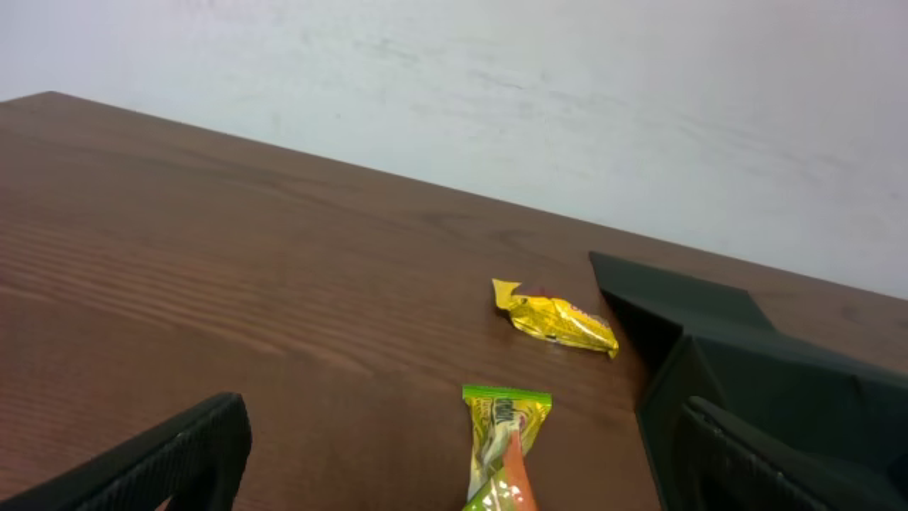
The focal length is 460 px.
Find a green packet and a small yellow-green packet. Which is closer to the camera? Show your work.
Green packet: at (508, 410), depth ≈ 27.3 cm
Small yellow-green packet: at (546, 317), depth ≈ 39.2 cm
Comparison: 27.3 < 39.2
Closer: green packet
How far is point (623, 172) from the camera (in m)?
0.609
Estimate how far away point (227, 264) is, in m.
0.384
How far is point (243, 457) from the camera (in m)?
0.095
